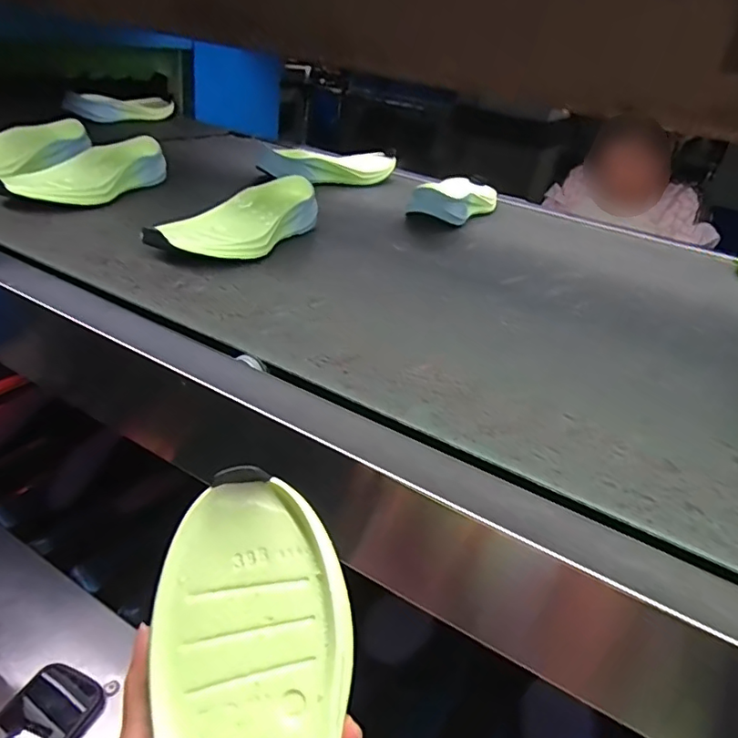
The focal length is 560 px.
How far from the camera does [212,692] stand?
281 millimetres

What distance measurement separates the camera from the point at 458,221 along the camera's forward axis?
82.0cm

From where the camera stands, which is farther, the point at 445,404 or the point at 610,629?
the point at 610,629

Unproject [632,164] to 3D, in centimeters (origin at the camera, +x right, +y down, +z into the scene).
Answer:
(61.7, -47.8, 130.8)

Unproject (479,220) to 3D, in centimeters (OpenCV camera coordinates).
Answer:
(17.8, -24.0, 89.9)

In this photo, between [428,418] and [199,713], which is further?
[428,418]

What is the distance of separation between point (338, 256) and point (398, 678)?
48.3 centimetres

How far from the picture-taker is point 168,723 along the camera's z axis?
27.5cm

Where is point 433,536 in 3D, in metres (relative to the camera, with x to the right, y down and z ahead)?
(0.077, 0.201, 0.673)

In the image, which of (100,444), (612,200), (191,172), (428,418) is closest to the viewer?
(428,418)

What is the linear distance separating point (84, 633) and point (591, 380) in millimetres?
669

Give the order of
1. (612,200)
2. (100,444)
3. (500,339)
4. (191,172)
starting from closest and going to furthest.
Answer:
(500,339)
(100,444)
(191,172)
(612,200)

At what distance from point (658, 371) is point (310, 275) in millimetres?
355

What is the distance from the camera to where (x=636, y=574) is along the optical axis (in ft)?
0.96

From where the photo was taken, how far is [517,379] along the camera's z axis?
46.7 cm

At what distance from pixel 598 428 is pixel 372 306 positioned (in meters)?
0.23

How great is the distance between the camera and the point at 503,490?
12.95 inches

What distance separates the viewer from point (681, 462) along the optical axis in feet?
1.29

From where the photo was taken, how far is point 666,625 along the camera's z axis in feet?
2.05

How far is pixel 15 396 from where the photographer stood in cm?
111.9

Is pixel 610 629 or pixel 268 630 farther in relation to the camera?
pixel 610 629

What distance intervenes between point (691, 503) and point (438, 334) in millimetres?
240

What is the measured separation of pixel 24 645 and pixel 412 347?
59.1cm
